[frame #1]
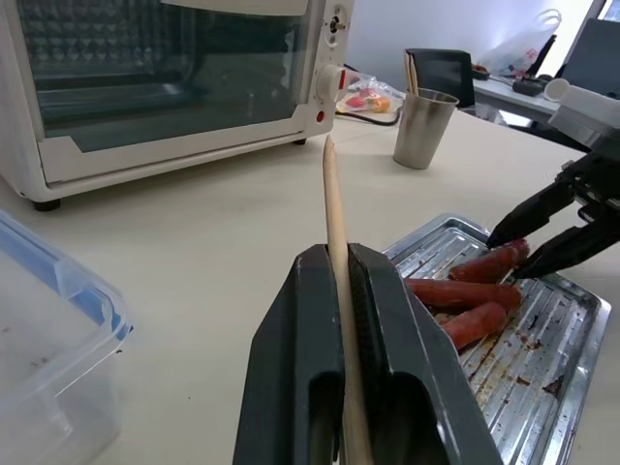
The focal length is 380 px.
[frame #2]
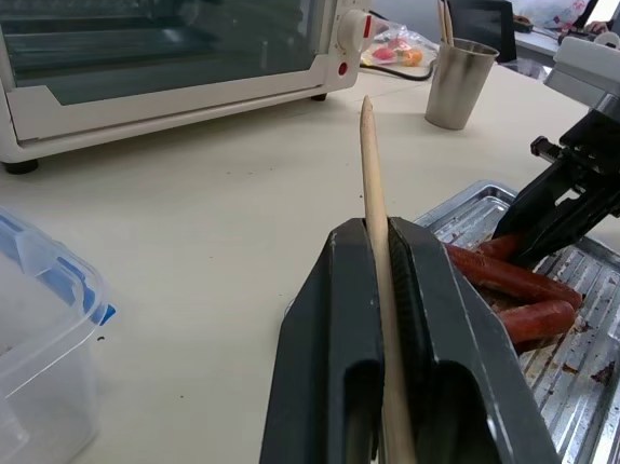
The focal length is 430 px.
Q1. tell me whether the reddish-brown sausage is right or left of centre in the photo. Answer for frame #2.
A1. right

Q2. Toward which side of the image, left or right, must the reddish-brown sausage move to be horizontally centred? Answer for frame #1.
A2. left

